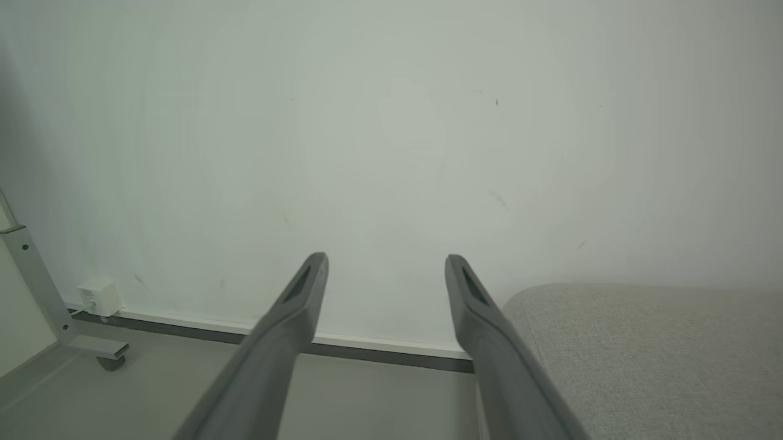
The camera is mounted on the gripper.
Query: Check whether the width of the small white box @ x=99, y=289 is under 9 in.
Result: yes
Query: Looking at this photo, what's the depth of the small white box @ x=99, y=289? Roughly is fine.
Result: 79 cm
